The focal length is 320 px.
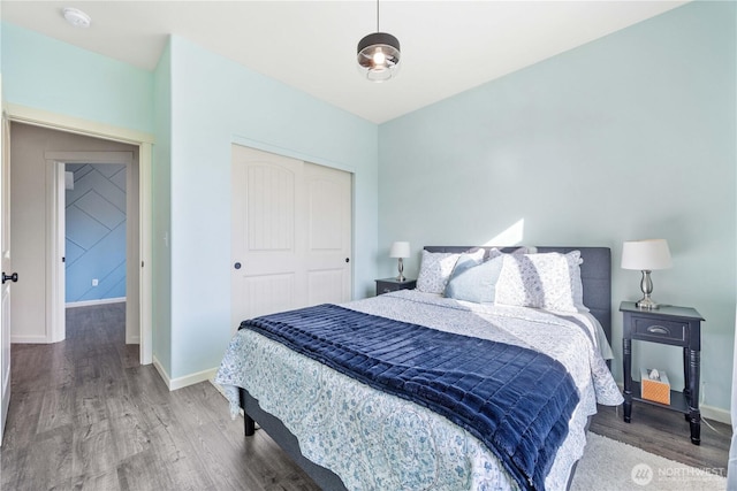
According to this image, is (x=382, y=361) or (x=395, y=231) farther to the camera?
(x=395, y=231)

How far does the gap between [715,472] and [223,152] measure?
379 cm

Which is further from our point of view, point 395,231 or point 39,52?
point 395,231

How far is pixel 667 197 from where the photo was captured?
7.29 feet

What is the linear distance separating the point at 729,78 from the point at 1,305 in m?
4.67

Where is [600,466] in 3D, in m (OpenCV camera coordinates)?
(1.20, 1.14, 1.63)

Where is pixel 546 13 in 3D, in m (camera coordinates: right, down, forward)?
(1.25, -1.63, 2.23)

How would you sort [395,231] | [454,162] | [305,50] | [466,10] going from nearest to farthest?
[466,10] → [305,50] → [454,162] → [395,231]

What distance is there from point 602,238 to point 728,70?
1.25 meters

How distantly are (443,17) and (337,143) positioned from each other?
1.84m

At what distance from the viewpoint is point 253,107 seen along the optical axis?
3.02 m

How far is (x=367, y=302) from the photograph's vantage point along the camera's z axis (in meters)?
2.43

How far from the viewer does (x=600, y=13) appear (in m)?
2.23

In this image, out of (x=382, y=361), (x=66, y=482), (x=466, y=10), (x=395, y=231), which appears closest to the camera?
(x=382, y=361)

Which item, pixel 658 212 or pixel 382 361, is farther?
pixel 658 212

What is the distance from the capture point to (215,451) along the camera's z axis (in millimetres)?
1764

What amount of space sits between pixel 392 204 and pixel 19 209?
4159 mm

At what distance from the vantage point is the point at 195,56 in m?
2.62

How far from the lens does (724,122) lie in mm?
2035

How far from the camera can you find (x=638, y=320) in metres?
2.05

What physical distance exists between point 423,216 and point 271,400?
2707 millimetres

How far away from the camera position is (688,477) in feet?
5.08

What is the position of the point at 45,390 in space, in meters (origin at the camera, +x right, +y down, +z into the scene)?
(-2.45, 1.10, 2.40)
